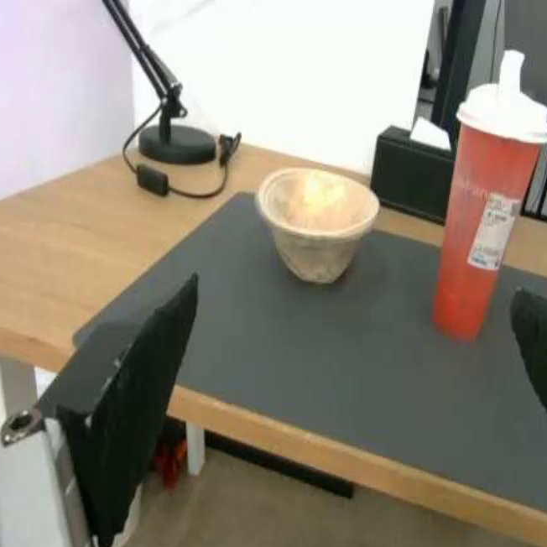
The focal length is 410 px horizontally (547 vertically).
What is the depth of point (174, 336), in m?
0.113
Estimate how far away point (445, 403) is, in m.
0.365
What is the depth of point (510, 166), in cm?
37.6
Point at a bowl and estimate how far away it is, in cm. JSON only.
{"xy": [318, 212], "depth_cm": 57.3}
